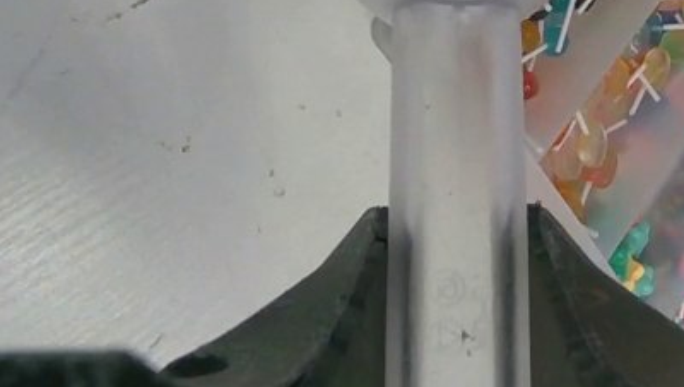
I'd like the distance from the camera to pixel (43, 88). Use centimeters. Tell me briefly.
From the viewpoint of this photo, pixel (43, 88) is 25 cm away.
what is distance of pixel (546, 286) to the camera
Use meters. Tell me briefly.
Pixel (546, 286) appears at a camera distance of 0.10 m.
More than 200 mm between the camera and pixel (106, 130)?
Yes.
